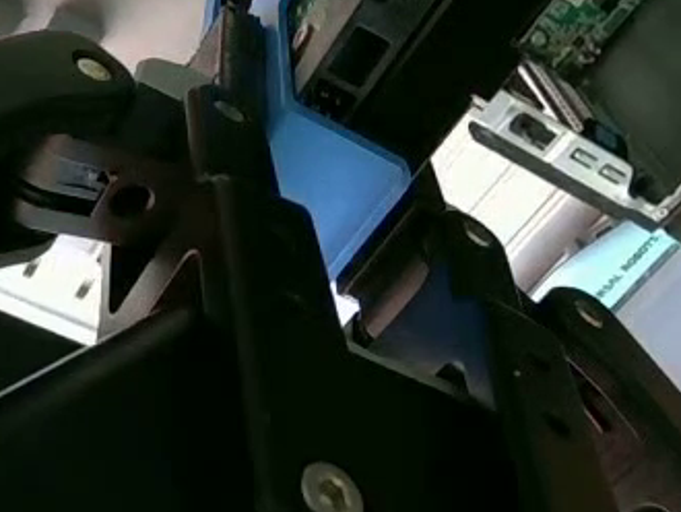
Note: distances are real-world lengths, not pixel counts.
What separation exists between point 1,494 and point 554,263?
1.824 ft

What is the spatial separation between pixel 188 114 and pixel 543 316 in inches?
2.33

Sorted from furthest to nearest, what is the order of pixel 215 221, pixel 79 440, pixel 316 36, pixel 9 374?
pixel 9 374, pixel 316 36, pixel 215 221, pixel 79 440

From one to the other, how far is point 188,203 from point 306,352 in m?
0.029

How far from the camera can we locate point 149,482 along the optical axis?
0.224 feet

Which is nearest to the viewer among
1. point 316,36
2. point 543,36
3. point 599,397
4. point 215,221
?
point 215,221

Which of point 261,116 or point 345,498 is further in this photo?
point 261,116

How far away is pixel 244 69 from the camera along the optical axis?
13.6 centimetres

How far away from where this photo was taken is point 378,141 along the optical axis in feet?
0.456

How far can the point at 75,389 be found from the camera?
0.071m

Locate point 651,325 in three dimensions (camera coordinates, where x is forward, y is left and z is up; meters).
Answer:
(0.591, -0.210, -0.045)

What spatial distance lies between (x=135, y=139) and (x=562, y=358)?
60 millimetres

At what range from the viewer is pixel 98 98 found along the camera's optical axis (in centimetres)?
10.1

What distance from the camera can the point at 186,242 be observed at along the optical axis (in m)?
0.095

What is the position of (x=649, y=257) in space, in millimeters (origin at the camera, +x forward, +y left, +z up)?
(541, -193, 1)

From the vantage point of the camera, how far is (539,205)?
0.558m

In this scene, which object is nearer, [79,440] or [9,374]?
[79,440]

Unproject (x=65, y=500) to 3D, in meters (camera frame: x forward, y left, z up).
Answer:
(0.063, 0.021, -0.019)

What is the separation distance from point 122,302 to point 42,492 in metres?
0.044

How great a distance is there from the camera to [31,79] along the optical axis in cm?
9.5

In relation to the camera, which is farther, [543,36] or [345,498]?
[543,36]

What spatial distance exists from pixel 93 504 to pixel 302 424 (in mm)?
18

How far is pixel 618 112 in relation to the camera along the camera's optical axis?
0.435 m
